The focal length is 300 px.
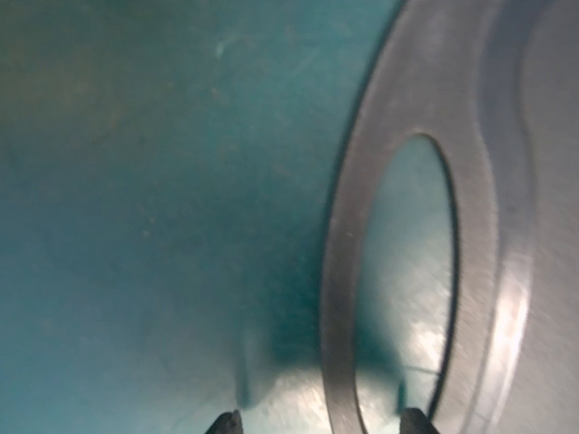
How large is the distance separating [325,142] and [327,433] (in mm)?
89

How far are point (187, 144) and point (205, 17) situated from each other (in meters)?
0.029

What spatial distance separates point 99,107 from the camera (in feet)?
0.292

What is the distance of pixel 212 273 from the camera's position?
3.63 inches

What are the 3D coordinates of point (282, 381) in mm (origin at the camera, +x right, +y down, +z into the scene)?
(-2, 51, 95)

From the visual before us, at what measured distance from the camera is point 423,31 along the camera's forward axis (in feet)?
0.237

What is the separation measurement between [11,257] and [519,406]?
16.7cm

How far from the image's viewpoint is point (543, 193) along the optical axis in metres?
0.073

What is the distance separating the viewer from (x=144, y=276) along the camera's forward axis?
0.096 meters

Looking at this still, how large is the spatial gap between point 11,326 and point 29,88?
0.072 metres

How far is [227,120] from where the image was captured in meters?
0.084

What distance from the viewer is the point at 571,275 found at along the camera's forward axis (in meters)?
0.074

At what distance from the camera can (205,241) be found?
0.298 ft

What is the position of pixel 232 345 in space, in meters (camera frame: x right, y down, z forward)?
(-0.018, 0.039, 0.095)

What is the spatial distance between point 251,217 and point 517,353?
0.089 meters

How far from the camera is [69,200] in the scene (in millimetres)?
96

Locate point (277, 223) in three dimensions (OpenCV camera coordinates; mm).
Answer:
(-3, 2, 86)

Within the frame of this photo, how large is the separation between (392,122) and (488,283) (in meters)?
0.051
